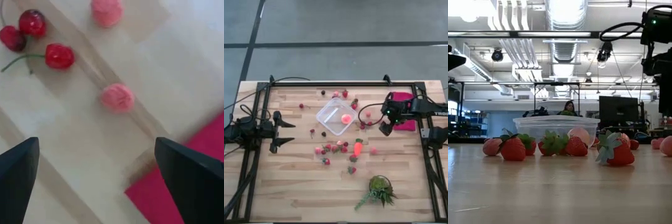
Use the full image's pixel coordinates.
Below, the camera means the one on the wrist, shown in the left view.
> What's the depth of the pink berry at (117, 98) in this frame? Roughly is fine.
17 centimeters
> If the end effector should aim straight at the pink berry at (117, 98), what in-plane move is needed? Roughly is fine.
2 centimeters to the right and 1 centimeter up
